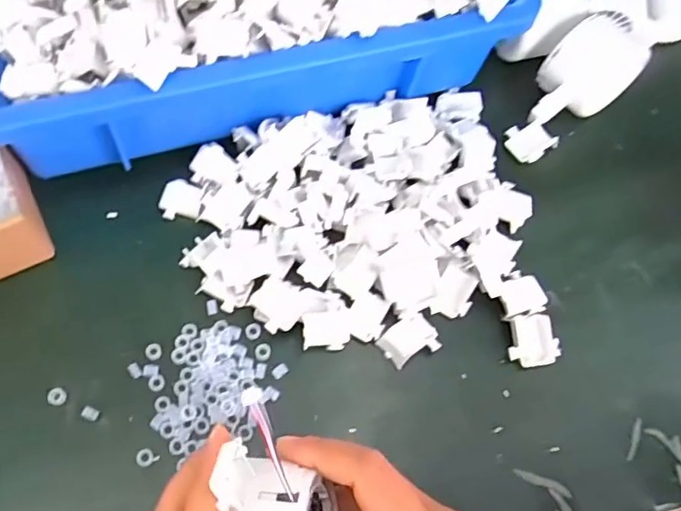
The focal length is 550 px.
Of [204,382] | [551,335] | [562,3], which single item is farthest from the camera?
[562,3]

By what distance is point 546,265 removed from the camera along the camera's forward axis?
0.387 meters

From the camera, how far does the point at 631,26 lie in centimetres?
44.6

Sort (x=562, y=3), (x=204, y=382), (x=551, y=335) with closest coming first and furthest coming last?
(x=204, y=382) → (x=551, y=335) → (x=562, y=3)

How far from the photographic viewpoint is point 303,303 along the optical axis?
13.74 inches

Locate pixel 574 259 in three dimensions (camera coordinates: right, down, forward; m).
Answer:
(0.153, 0.003, 0.395)

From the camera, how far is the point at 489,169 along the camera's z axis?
1.362 feet

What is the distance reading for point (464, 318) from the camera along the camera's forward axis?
36.0cm

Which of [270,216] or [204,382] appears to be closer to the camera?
[204,382]

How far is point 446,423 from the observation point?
1.105 feet

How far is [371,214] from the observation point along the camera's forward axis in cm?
36.1

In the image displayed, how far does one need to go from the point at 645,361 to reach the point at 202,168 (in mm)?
307

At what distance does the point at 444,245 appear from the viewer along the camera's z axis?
1.204ft

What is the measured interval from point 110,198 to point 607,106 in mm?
373

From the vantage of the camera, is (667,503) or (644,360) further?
(644,360)

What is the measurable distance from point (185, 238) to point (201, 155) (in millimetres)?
62

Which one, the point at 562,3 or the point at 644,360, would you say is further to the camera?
the point at 562,3

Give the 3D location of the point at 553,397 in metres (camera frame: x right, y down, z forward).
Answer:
(0.125, 0.085, 0.348)

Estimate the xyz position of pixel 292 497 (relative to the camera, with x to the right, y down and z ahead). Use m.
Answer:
(-0.021, 0.103, 0.230)

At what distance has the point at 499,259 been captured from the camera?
1.225ft

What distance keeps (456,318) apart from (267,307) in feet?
0.393

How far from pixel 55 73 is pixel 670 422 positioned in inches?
16.87
